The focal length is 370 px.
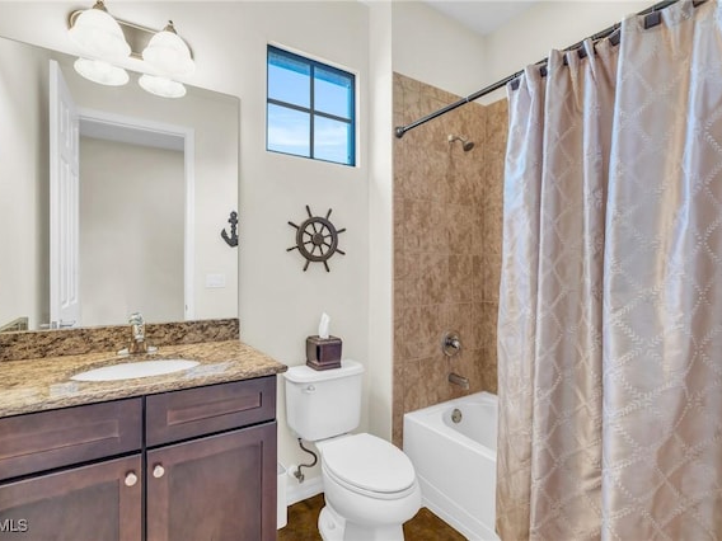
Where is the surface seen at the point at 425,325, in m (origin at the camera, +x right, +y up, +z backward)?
(0.38, -0.33, -2.22)

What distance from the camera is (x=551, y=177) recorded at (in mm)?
1239

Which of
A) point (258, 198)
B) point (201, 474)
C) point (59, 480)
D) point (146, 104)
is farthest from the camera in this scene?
point (258, 198)

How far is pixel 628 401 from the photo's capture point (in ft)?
3.38

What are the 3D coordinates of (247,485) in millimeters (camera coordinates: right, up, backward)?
(-390, -734, -1248)

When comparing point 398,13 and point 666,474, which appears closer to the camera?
point 666,474

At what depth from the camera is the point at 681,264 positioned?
98 centimetres

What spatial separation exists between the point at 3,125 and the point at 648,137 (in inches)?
81.8

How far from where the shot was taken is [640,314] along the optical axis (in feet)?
3.39

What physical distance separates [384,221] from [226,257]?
0.89 m

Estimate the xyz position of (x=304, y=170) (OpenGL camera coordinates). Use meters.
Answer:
(-0.31, 0.54, -1.99)

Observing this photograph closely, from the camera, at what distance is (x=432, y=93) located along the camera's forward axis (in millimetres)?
2288

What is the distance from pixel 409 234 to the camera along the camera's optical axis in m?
2.15

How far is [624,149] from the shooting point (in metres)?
1.07

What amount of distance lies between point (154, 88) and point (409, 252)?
148cm

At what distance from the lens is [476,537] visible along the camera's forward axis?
1.73 metres

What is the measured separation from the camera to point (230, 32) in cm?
174

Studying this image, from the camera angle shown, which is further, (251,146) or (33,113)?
(251,146)

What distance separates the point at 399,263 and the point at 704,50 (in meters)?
1.41

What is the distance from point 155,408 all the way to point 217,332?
2.09 ft

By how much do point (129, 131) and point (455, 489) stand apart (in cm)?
221

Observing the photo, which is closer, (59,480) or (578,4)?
(59,480)

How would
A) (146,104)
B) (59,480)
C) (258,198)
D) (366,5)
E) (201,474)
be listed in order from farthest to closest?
(366,5) → (258,198) → (146,104) → (201,474) → (59,480)
